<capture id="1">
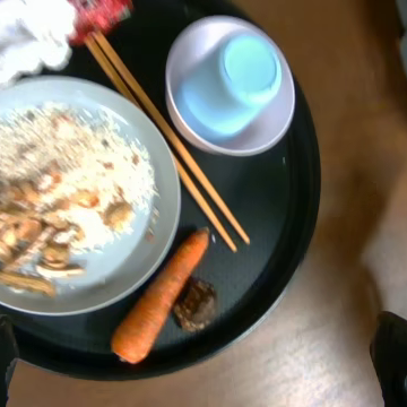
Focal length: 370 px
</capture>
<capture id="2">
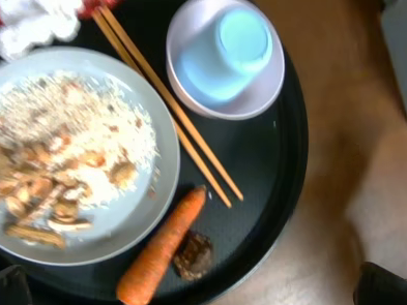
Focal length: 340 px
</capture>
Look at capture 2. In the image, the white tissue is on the left.
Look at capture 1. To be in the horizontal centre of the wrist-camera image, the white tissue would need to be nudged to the right.
